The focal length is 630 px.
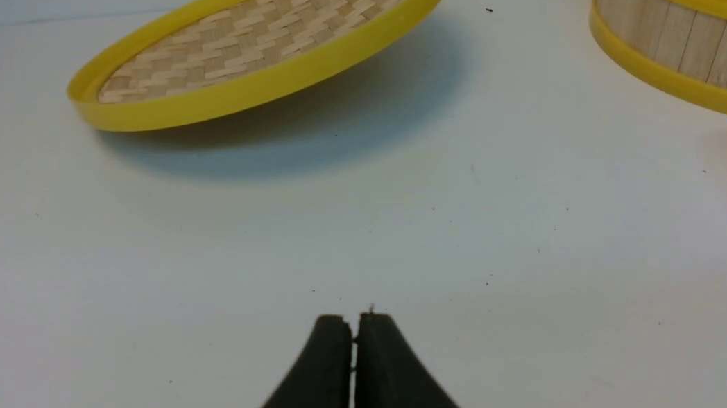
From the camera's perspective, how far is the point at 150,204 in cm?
34.8

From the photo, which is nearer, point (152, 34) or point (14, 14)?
point (152, 34)

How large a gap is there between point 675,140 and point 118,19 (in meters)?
0.436

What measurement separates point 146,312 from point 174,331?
1.9 cm

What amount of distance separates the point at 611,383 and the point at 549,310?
0.132ft

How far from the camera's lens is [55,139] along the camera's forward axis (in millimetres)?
399

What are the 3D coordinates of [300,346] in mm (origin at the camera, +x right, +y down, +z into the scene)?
(-28, 63, 276)

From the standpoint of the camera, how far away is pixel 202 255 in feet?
1.043

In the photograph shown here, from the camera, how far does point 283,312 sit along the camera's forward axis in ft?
0.950

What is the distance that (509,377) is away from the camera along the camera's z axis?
0.262 m

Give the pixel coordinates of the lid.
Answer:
(261, 38)

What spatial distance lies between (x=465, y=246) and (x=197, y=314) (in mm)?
135

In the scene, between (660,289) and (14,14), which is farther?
(14,14)

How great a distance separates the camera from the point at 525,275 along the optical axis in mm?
303

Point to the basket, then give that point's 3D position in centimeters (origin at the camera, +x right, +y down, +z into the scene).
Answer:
(678, 38), at (19.2, -10.1, 39.3)

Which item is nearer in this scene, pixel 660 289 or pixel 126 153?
pixel 660 289

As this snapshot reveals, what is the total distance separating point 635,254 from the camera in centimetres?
31.1

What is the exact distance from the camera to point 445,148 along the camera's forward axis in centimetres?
37.8

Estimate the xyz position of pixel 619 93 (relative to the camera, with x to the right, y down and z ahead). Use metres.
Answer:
(0.166, -0.072, 0.415)
